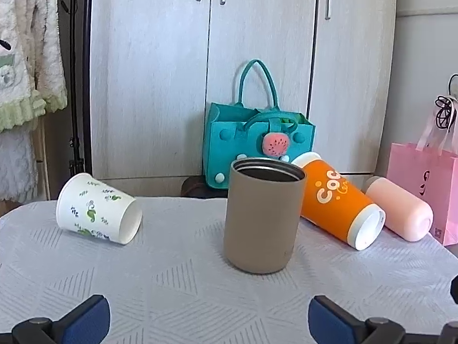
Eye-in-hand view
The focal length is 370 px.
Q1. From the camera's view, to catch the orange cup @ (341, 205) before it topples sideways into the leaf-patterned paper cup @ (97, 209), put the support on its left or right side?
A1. Left.

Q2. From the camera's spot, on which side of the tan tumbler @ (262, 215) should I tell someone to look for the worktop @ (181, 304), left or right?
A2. Left.

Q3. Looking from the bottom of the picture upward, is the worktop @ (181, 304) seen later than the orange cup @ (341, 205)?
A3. No.

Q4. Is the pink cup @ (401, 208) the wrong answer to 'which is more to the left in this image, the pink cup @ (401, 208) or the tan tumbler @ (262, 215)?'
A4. Yes.

